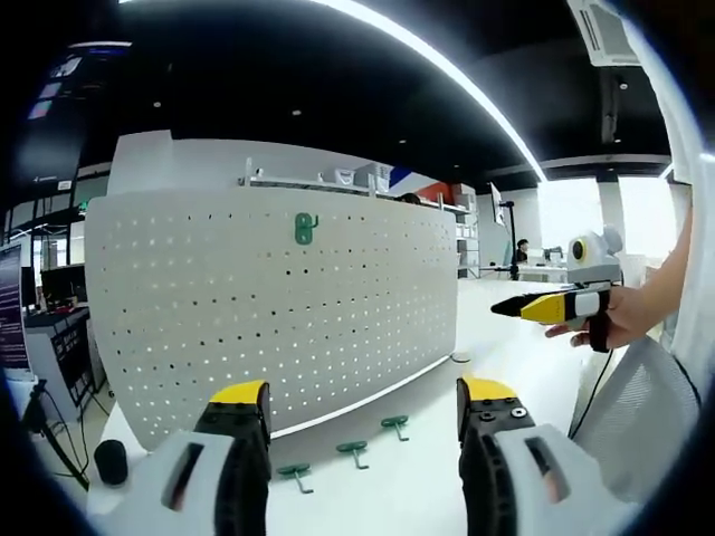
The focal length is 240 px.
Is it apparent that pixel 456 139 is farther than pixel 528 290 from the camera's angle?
Yes

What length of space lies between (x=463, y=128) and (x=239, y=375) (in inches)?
148.57

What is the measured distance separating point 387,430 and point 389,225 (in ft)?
1.145

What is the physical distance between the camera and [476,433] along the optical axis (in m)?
0.058

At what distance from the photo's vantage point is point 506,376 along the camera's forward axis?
0.412 meters

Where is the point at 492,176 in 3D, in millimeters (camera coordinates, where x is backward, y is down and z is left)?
(-4433, -2151, -2951)

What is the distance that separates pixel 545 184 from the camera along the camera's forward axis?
4098 millimetres

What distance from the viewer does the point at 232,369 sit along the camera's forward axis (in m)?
0.260

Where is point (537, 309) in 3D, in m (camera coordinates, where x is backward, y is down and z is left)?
(-0.170, 0.034, -0.161)

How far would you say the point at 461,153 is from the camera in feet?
11.601

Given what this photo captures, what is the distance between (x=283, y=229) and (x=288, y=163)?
9.596 ft

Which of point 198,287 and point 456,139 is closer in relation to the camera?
point 198,287

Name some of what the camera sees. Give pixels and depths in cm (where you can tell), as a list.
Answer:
- white pegboard [279, 302]: 30.1 cm
- white table [413, 491]

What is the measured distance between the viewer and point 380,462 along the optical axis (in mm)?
242

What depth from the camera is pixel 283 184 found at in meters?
2.271

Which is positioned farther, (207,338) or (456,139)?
(456,139)

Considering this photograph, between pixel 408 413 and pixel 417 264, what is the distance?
0.286m

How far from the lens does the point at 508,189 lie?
473.7 cm
